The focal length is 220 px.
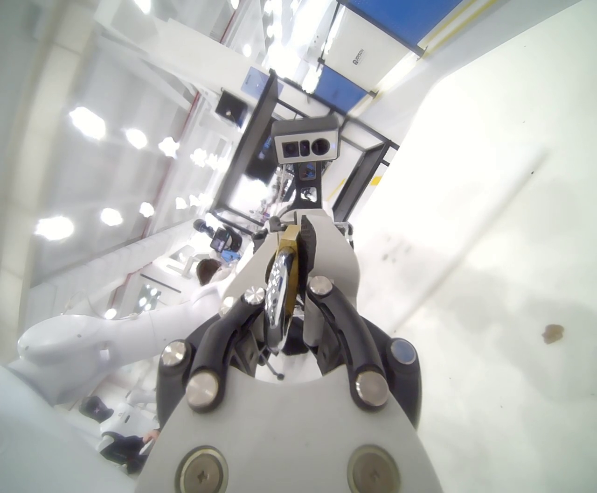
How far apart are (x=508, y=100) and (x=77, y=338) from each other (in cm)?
71.2

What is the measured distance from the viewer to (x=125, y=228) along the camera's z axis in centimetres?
449.0

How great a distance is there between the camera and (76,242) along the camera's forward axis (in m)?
3.565

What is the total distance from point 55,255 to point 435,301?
5.028 meters

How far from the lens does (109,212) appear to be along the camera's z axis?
3.962m

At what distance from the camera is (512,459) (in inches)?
4.85

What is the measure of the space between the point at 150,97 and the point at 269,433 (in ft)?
16.545

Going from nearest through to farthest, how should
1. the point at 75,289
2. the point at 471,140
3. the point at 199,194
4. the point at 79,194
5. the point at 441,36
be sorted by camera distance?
the point at 471,140 → the point at 441,36 → the point at 79,194 → the point at 75,289 → the point at 199,194

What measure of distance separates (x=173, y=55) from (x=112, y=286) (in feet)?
14.149

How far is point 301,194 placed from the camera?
0.261m

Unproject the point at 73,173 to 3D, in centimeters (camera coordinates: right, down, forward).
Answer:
(-324.3, -90.1, 305.6)

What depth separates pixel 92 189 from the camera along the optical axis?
3.457m

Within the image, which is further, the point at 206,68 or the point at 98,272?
the point at 98,272

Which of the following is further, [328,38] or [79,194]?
[79,194]

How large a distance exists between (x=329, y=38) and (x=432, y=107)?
345.8cm

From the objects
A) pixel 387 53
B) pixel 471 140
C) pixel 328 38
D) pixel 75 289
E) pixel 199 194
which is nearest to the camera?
pixel 471 140

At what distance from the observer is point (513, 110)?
9.82 inches

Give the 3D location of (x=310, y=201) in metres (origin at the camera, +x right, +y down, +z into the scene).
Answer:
(0.016, -0.039, 0.258)

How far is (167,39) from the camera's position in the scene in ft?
9.859

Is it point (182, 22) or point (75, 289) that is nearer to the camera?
point (182, 22)

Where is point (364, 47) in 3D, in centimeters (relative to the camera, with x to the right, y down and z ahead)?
(85.8, -236.0, 272.2)

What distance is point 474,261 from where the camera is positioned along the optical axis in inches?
8.69

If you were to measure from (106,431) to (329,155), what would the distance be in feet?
7.445
